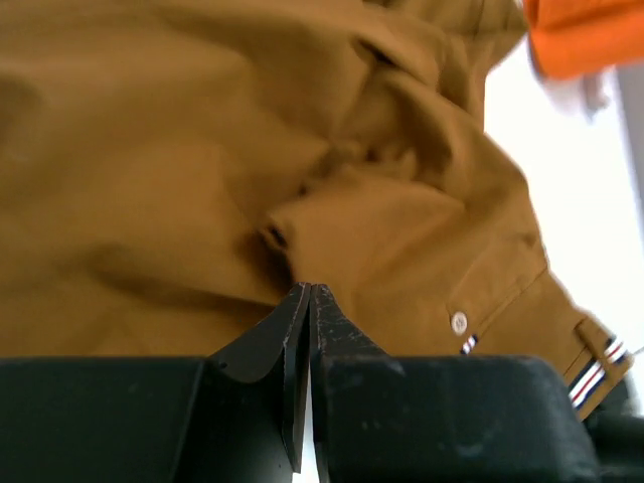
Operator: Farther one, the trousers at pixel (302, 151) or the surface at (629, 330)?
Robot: the surface at (629, 330)
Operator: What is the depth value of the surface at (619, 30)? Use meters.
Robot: 0.412 meters
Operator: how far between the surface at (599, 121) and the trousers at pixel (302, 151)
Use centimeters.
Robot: 50.5 centimeters
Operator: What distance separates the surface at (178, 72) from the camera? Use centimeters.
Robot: 19.7 centimeters
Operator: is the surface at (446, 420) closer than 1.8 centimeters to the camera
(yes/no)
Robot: no
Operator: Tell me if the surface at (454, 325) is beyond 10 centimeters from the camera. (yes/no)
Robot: yes
